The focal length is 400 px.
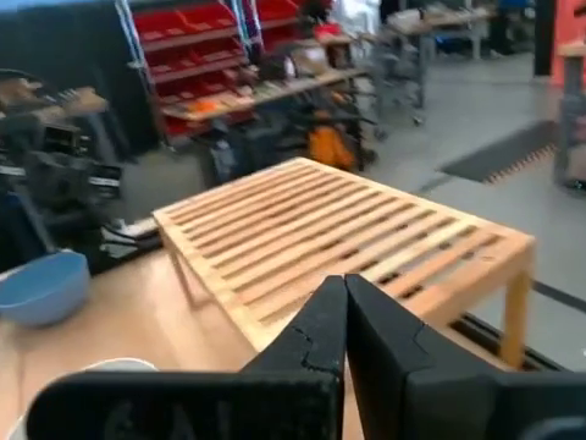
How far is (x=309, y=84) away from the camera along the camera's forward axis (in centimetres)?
318.8

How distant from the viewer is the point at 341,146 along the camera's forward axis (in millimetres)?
3233

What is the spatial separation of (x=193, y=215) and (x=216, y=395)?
1.575 feet

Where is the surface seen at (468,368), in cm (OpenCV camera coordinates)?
(2.6, 2.2, 5.7)

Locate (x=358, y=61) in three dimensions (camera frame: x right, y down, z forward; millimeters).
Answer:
(592, -1430, 3594)

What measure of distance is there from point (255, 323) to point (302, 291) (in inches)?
1.80

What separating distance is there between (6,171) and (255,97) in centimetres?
275.5

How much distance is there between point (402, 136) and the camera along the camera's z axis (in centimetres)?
373.9

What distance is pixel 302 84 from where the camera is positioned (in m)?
3.211

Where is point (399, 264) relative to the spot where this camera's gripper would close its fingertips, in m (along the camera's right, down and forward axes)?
(0.075, 0.017, 0.215)

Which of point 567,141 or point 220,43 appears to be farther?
point 220,43

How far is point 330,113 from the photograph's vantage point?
3.184m

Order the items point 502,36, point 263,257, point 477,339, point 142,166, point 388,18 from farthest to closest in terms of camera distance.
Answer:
point 502,36 → point 142,166 → point 388,18 → point 477,339 → point 263,257

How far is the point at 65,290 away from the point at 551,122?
3794 millimetres

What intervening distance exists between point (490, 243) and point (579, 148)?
291.9 cm

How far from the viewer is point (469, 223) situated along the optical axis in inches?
14.21

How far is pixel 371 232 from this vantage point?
37.8cm

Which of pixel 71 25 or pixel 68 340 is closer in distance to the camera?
pixel 68 340

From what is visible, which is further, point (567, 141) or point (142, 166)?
point (142, 166)

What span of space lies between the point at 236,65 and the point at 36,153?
4.227 meters

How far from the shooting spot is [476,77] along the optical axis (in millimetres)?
5148

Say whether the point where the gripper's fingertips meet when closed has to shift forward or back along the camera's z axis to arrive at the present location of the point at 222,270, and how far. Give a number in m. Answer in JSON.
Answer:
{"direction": "forward", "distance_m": 0.265}

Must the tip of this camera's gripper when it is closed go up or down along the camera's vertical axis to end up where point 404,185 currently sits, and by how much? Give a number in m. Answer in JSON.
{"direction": "up", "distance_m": 0.267}

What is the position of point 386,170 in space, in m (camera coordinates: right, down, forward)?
(0.736, -0.389, 3.121)

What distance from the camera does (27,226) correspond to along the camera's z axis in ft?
8.421

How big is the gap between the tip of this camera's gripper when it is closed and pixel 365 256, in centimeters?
24.3

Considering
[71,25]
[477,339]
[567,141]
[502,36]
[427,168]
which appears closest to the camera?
[477,339]
